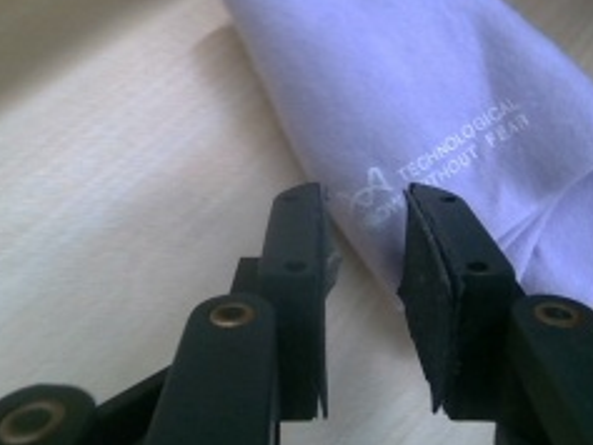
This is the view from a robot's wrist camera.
<question>Is the spot at (324, 73) farther from the camera than the spot at (106, 36), or is it the other way around?</question>
<answer>the spot at (106, 36)</answer>
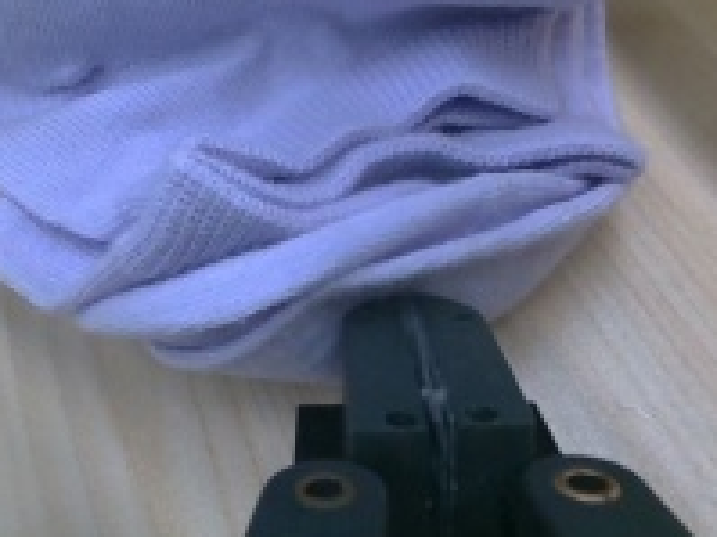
<question>Is the spot at (160, 221) farther from the camera than the spot at (625, 59), or is it the other way around?</question>
<answer>the spot at (625, 59)</answer>
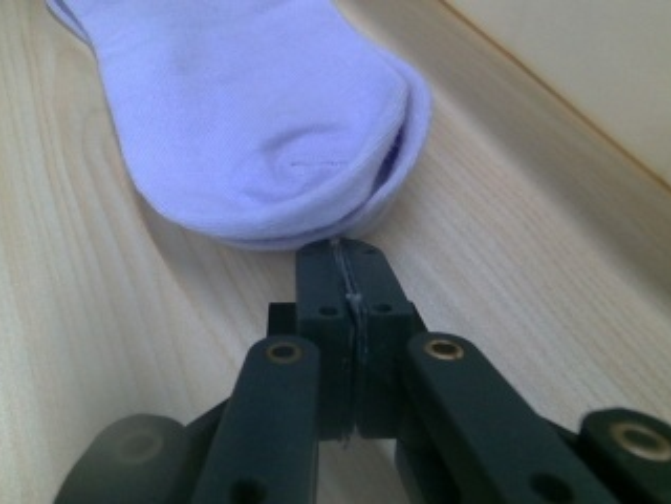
<question>Is the spot at (477, 368) farther from the camera than the spot at (361, 78), or is it the other way around?</question>
<answer>the spot at (361, 78)</answer>
